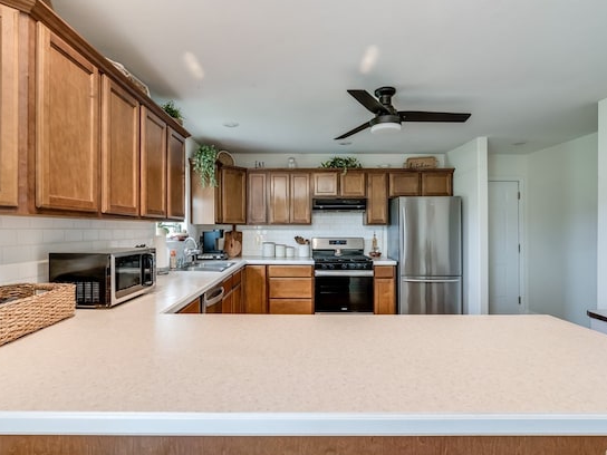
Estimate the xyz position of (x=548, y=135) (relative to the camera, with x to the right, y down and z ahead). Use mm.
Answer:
(2792, -1051, 3931)

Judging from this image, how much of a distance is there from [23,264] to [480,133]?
13.6 ft

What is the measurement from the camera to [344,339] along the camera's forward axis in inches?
44.8

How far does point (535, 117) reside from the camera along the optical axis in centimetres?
328

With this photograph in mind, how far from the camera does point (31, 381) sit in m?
0.81

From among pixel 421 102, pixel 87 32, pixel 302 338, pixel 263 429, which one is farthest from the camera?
pixel 421 102

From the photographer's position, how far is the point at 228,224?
444cm

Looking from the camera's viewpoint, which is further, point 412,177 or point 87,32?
point 412,177

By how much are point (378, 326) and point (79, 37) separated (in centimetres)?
166

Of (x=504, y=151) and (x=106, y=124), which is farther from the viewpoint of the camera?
(x=504, y=151)

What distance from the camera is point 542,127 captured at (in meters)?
3.61

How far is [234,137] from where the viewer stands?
3.92 meters

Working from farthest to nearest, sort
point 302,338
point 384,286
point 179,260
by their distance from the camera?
1. point 384,286
2. point 179,260
3. point 302,338

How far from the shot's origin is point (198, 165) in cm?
365

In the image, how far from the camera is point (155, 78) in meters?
2.31

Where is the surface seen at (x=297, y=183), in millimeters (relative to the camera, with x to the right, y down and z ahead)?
(-87, -594, 4534)

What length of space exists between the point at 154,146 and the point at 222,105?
36.1 inches

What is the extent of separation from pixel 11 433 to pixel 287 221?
3.90 m

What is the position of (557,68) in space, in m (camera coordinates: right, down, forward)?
(1.67, -1.05, 2.27)

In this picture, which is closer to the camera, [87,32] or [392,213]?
[87,32]

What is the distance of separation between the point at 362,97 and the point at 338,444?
209cm

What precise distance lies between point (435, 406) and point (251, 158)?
175 inches

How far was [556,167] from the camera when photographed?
14.7ft
